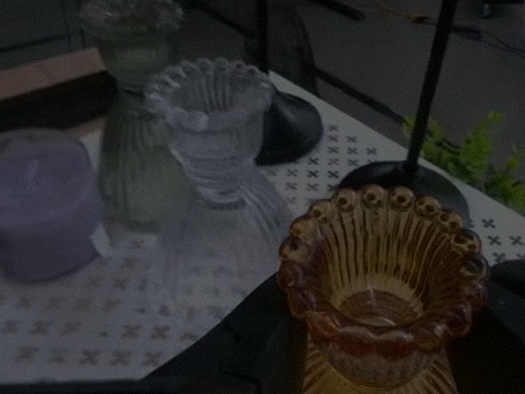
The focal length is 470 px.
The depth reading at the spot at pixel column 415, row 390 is 10 cm.
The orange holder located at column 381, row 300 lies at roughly 10 cm from the camera.
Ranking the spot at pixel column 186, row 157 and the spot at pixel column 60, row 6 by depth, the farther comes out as the spot at pixel column 60, row 6.
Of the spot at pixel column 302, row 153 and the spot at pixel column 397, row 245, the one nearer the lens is the spot at pixel column 397, row 245.
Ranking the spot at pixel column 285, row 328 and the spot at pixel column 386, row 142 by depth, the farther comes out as the spot at pixel column 386, row 142.
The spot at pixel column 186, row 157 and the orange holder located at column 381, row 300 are 8 cm apart.
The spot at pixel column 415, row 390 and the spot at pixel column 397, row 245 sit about 3 cm from each other.
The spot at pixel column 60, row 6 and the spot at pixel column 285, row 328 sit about 373 cm from each other.
